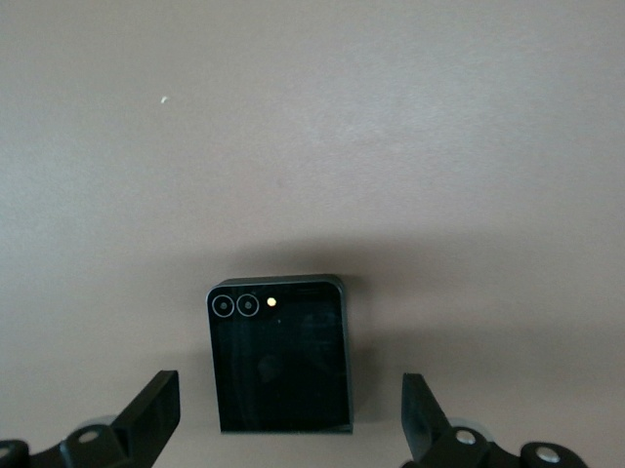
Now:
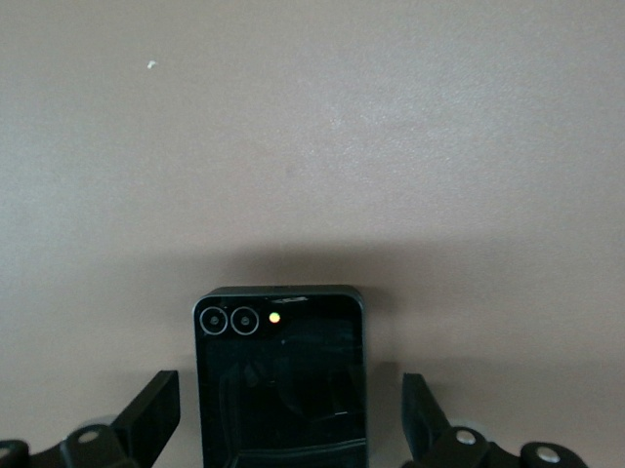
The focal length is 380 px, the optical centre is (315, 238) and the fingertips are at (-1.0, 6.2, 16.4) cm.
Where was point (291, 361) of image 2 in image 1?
[285, 336]
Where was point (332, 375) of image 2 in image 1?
[319, 347]
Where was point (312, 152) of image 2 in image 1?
[298, 167]
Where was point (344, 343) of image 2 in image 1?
[327, 320]
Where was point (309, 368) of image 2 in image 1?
[300, 341]
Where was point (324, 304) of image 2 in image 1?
[310, 290]
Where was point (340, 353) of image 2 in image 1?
[324, 328]
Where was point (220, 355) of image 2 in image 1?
[229, 333]
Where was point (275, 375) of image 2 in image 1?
[273, 348]
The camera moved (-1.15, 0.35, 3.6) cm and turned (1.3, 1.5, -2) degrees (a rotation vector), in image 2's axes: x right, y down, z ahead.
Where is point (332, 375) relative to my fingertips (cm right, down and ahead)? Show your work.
In image 1: (319, 347)
Lens distortion: small
With the camera's turn undone = (319, 347) rotated by (-1.3, -1.5, 2) degrees = (305, 356)
Disparity in x = 305 − 332 = -27 px
Pixels from centre = 305 − 315 = -10 px
Depth = (focal length × move right − pixels from centre × move ahead) ÷ disparity = (380 × (-1.15) − (-10) × 3.6) ÷ (-27) = (-437 − (-36)) ÷ (-27) = -401 ÷ (-27) = 14.9 cm
Right of the camera = (x − centre x) × depth ÷ focal length = (332 − 315) × 14.9 ÷ 380 = 0.7 cm
Down from the camera = (y − centre y) × depth ÷ focal length = (375 − 238) × 14.9 ÷ 380 = 5.4 cm
From the fingertips = (right, down, depth) − fingertips = (0.7, 5.4, 14.9) − (-1.0, 6.2, 16.4) = (1.7, -0.8, -1.5) cm
Between the fingers? yes
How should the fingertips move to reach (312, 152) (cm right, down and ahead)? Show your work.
In image 1: (298, 167)
Lens distortion: small
With the camera's turn undone = (298, 167) rotated by (-1.3, -1.5, 2) degrees = (290, 175)
Disparity in y = 175 − 152 = 23 px
Pixels from centre = 175 − 238 = -63 px
Depth = (focal length × move down − pixels from centre × move ahead) ÷ disparity = (380 × 0.35 − (-63) × 3.6) ÷ 23 = (133 − (-226.8)) ÷ 23 = 359.8 ÷ 23 = 15.6 cm
Right of the camera = (x − centre x) × depth ÷ focal length = (312 − 315) × 15.6 ÷ 380 = -0.1 cm
Down from the camera = (y − centre y) × depth ÷ focal length = (152 − 238) × 15.6 ÷ 380 = -3.5 cm
From the fingertips = (right, down, depth) − fingertips = (-0.1, -3.5, 15.6) − (-1.0, 6.2, 16.4) = (0.9, -9.7, -0.8) cm
Between the fingers? no
